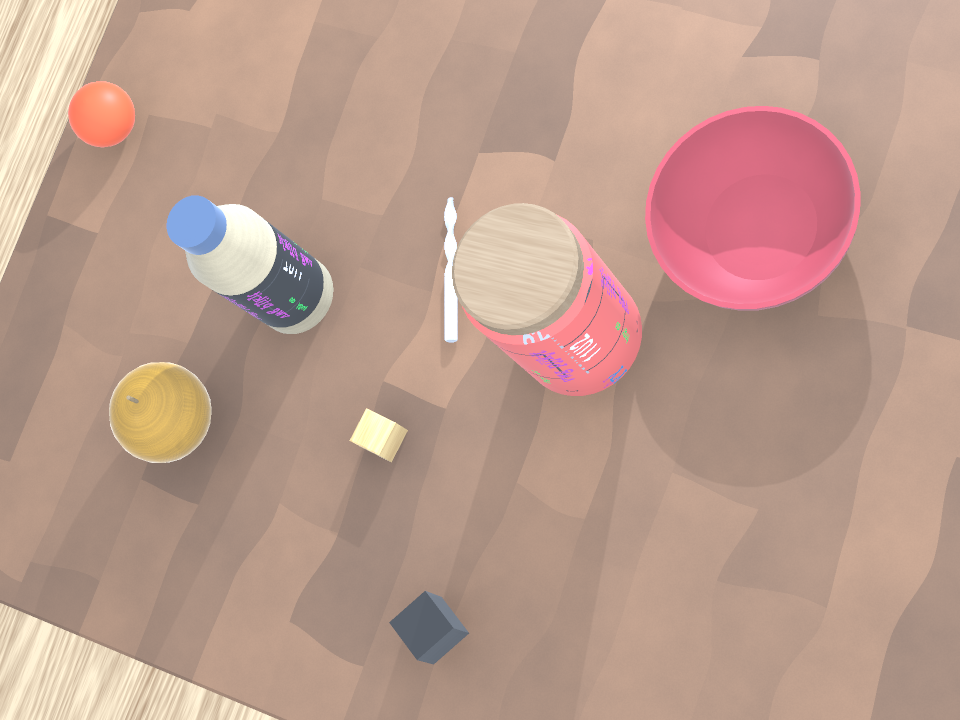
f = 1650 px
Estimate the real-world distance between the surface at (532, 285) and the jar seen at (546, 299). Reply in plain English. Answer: The Euclidean distance from the surface at (532, 285) to the jar seen at (546, 299) measures 0.4 in.
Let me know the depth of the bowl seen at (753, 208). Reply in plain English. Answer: The z-distance from the camera to the bowl seen at (753, 208) is 36.9 in.
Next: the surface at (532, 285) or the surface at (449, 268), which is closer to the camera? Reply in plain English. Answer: Of the two, the surface at (532, 285) and the surface at (449, 268), the one nearest the camera is the surface at (532, 285).
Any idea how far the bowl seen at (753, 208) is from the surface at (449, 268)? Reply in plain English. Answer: From the bowl seen at (753, 208) to the surface at (449, 268) it is 7.2 in.
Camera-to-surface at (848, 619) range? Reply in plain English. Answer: The camera is separated from the surface at (848, 619) by 34.1 in.
